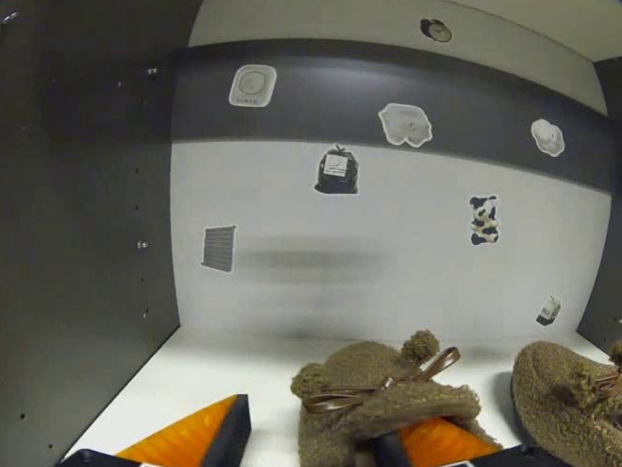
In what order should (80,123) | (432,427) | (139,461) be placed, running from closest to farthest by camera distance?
(139,461) → (432,427) → (80,123)

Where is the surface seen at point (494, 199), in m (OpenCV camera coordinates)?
(0.188, -0.043, 0.269)

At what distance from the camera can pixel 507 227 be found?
0.27 m

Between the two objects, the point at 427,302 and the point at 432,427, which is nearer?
the point at 432,427

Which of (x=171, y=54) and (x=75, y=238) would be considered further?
(x=171, y=54)

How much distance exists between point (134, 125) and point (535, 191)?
0.39 meters

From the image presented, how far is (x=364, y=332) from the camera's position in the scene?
0.992 ft

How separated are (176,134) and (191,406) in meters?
0.28

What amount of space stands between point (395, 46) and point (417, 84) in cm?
5.3

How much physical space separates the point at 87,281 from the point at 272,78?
9.83 inches

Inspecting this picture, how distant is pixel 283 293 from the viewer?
29.7 centimetres

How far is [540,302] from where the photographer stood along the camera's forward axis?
289mm

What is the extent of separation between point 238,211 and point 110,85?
0.18m

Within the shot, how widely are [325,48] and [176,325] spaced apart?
365mm

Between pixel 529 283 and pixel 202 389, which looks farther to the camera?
pixel 529 283

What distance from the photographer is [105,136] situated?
0.538 ft

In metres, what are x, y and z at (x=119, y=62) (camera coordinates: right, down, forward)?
(-0.137, -0.147, 0.153)

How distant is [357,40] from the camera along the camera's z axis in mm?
243

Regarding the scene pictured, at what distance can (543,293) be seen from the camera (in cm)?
28.6

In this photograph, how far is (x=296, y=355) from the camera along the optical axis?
0.907 ft

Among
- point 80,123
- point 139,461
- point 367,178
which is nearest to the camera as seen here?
point 139,461

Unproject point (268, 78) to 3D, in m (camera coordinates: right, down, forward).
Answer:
(-0.039, -0.170, 0.254)

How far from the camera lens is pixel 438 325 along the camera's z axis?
29.8 cm
